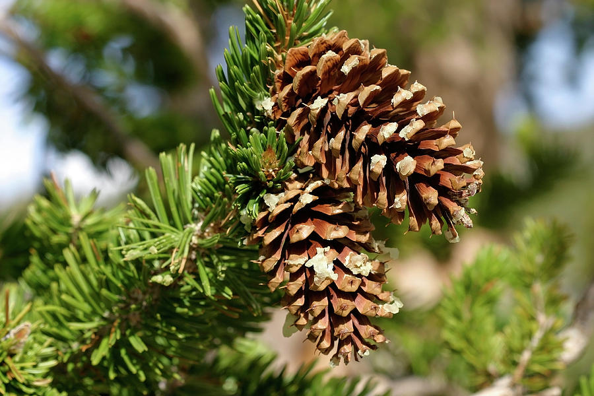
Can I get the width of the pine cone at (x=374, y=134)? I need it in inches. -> 1.7 in or so.
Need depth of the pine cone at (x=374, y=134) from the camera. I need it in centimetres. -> Roughly 21.8 cm from the viewpoint.
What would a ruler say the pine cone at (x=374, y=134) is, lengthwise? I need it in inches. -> close to 3.3 in
